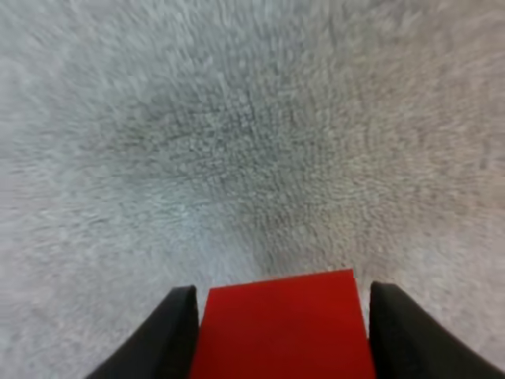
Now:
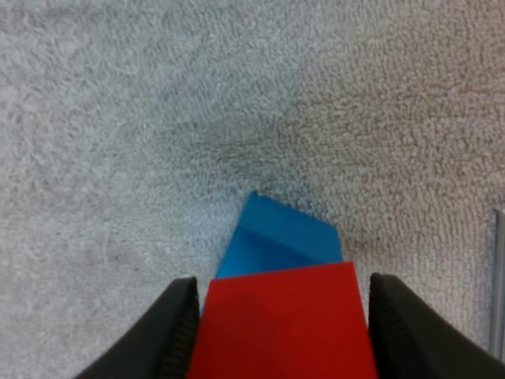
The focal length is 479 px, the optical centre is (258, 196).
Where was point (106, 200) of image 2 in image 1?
out of view
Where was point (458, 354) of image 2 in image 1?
on the gripper
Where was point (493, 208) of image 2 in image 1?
out of view
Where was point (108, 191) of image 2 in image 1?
out of view
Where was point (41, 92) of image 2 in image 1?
out of view
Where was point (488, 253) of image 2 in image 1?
out of view
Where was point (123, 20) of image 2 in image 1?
out of view
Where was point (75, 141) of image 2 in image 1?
out of view
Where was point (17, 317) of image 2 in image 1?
out of view
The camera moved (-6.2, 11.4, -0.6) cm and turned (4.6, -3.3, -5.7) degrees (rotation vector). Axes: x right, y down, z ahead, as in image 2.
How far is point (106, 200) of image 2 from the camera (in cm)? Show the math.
Same point in image 1: out of view, so can't triangulate
Depth ≈ 20.4 cm
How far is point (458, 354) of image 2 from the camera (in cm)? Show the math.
Same point in image 1: it moves with the camera, so can't triangulate
Depth ≈ 7.9 cm
